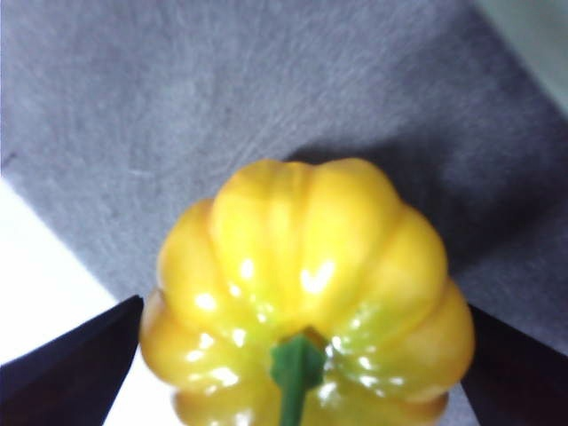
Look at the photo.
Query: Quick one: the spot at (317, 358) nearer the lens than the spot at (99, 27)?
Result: yes
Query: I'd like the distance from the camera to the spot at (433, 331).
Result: 8 cm, roughly.
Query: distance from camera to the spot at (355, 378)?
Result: It's about 8 cm away.
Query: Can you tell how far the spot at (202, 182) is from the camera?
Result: That's 13 cm.
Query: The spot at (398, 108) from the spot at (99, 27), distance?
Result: It's about 10 cm.
